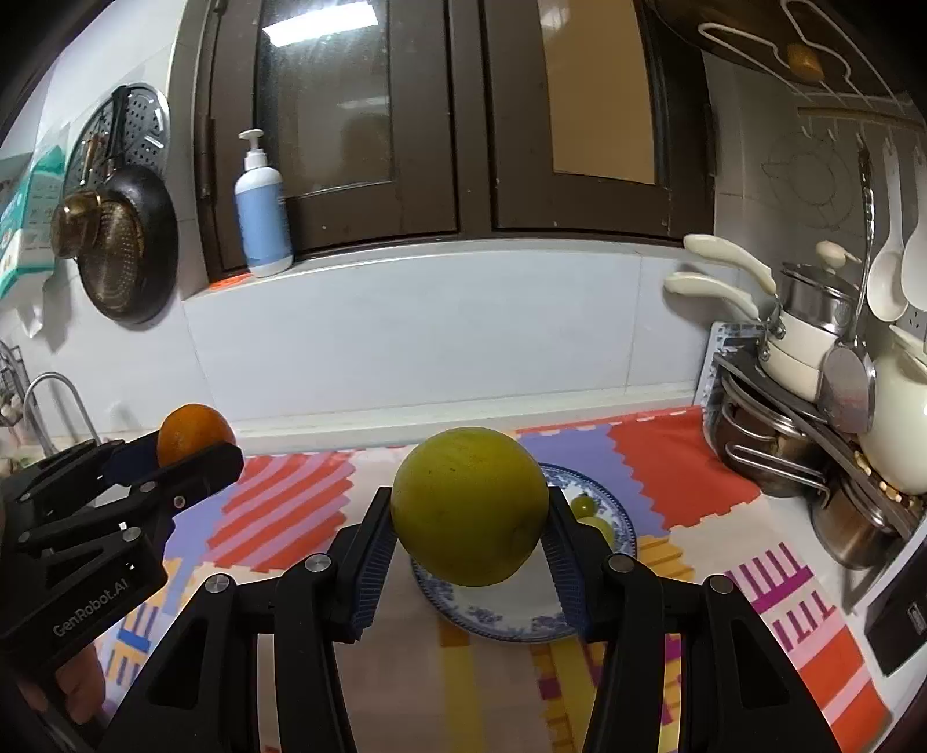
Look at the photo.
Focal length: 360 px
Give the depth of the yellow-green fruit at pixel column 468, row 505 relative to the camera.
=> 0.090 m
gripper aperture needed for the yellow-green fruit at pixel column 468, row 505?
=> 0.046 m
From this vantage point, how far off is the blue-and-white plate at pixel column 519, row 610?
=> 0.258 m
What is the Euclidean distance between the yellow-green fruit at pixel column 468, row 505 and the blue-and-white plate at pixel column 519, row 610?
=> 0.228 m
